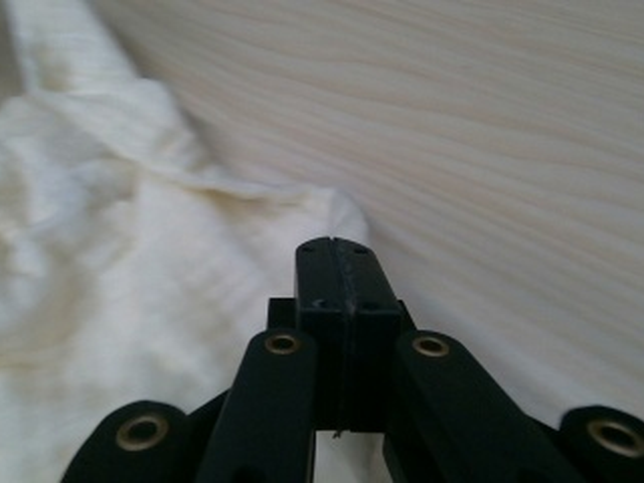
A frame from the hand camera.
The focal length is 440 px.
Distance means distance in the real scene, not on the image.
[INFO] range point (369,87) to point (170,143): 8.9 centimetres
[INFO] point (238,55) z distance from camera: 21.1 centimetres
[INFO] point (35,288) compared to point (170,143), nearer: point (35,288)
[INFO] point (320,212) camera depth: 15.1 centimetres
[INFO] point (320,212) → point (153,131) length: 8.0 centimetres
